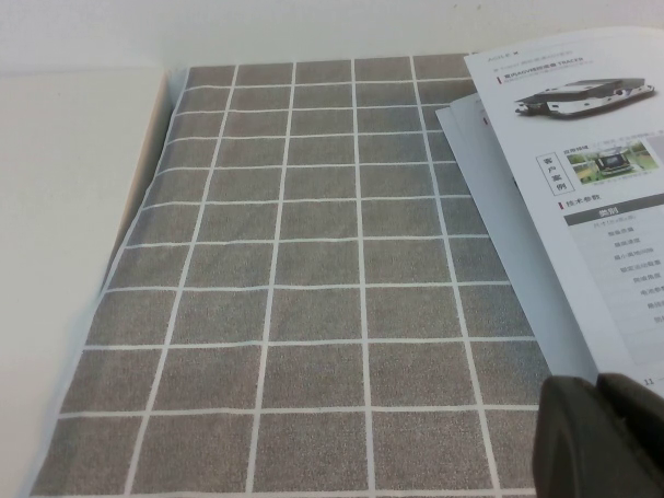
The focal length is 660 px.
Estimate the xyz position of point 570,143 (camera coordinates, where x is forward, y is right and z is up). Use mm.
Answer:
(386, 138, 61)

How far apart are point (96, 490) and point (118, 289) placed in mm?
120

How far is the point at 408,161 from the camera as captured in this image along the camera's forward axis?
43.5cm

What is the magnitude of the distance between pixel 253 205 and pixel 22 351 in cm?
15.3

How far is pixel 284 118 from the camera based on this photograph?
488 millimetres

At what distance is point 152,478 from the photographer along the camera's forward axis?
0.270 metres

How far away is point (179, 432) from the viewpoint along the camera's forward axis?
0.937 ft

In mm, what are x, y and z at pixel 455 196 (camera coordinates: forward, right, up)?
(403, 75, 32)

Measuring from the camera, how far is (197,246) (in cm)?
38.2

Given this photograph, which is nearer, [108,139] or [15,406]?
[15,406]

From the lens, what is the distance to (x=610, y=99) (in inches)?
16.26

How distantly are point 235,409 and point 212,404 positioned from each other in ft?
0.037

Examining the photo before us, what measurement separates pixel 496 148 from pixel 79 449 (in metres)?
0.304

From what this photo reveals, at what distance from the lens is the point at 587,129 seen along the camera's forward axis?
39.3 centimetres

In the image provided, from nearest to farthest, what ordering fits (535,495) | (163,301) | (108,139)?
(535,495) → (163,301) → (108,139)

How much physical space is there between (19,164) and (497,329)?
1.127 ft

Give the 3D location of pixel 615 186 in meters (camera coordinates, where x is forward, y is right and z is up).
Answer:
(0.356, 0.151, 0.033)

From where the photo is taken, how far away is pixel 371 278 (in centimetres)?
35.1

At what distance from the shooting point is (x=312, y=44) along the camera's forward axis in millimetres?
535

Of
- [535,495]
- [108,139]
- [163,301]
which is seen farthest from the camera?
[108,139]

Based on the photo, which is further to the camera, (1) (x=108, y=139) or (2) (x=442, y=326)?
(1) (x=108, y=139)

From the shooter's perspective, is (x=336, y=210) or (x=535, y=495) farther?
(x=336, y=210)
